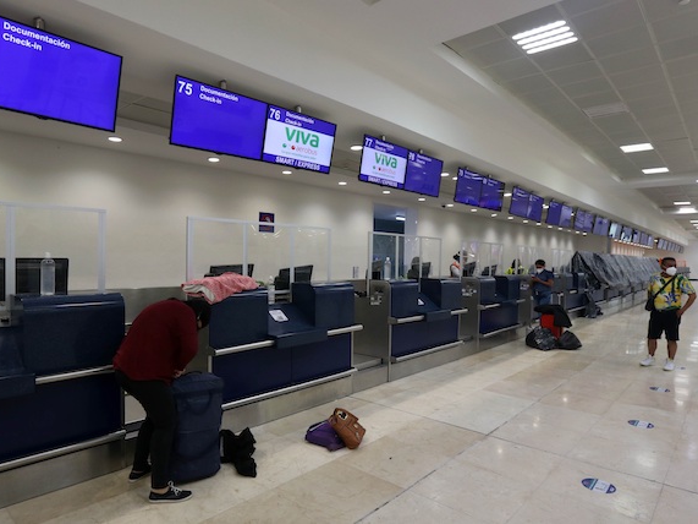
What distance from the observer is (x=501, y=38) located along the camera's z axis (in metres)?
4.92

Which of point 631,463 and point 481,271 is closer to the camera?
point 631,463

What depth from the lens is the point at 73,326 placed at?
296cm

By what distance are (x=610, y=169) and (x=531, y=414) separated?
9257 mm

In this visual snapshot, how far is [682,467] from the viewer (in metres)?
3.46

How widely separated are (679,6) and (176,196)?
24.5 ft

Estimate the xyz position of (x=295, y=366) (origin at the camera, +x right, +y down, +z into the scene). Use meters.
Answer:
(-0.55, 1.06, 4.53)

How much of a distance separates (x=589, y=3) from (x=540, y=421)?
3.94 metres

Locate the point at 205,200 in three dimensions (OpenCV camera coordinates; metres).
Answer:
(-2.78, -1.19, 8.64)

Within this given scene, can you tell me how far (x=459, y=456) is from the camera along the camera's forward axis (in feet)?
11.7

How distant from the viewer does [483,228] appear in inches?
665

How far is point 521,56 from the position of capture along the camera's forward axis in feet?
17.6

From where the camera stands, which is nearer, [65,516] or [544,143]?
[65,516]

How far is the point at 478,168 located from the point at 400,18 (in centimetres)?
429

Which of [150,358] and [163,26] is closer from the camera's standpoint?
[150,358]

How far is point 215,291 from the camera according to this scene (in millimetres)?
3692

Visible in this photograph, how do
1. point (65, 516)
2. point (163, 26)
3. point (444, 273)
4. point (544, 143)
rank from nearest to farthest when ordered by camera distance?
point (65, 516) → point (163, 26) → point (544, 143) → point (444, 273)

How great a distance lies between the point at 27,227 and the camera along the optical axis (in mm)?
6468

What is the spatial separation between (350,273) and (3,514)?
9.50m

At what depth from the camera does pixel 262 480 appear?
3.11m

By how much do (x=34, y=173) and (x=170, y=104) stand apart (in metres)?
2.49

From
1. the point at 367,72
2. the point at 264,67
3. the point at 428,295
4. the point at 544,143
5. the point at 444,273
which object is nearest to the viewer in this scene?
the point at 264,67

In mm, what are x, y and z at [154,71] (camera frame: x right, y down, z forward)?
(-1836, -1793, 4193)
